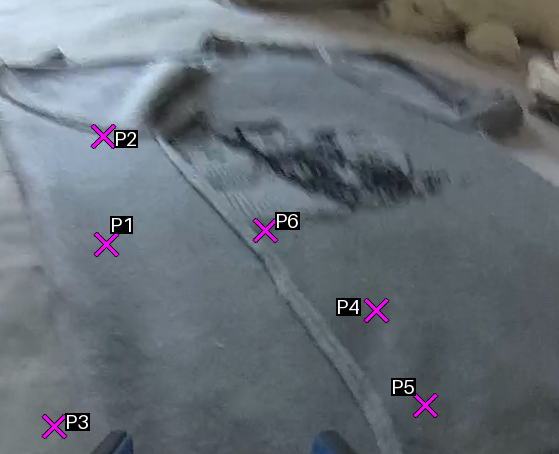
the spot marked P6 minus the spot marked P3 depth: 10.4 cm
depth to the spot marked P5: 20.0 cm
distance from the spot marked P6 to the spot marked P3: 14.6 cm
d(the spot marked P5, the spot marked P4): 5.4 cm
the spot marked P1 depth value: 25.9 cm
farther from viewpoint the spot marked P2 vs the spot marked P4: The spot marked P2
